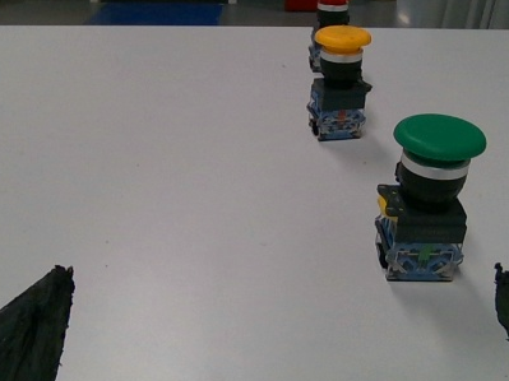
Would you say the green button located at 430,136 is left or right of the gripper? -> Hmm, right.
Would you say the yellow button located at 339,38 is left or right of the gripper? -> Hmm, right.
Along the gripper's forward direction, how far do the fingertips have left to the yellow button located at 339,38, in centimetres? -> Looks like 26 cm.
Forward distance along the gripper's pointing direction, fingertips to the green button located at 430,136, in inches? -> Still 5 in.
